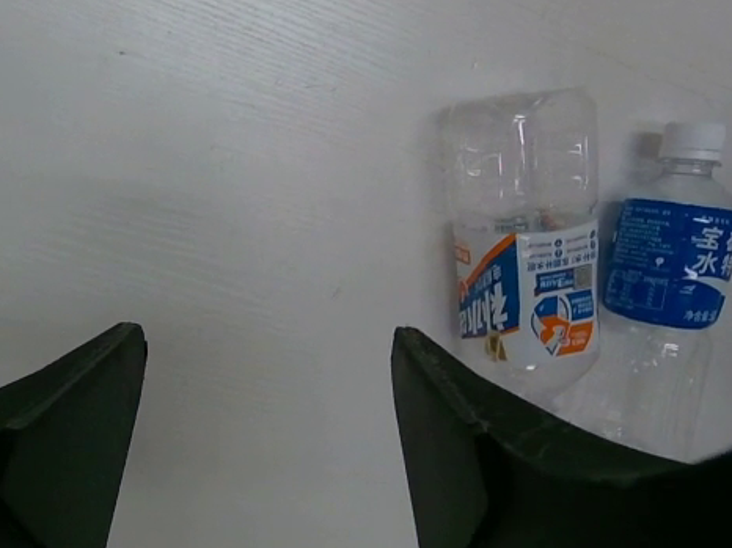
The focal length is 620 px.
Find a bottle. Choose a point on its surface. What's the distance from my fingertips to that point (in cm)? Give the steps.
Where the fingertips would meet: at (264, 339), depth: about 14.9 cm
Bottle: at (520, 153), depth: about 35.0 cm
Forward = object depth - fingertip depth = 35.0 - 14.9 = 20.1 cm
Right of the fingertips: about 13.9 cm
Down from the fingertips: about -8.3 cm
Straight-line distance = sqrt(forward^2 + right^2 + down^2) = sqrt(20.1^2 + 13.9^2 + (-8.3)^2) = 25.8 cm
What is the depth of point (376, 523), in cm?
39.0
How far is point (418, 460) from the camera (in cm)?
11.9
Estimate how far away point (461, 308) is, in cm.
35.6
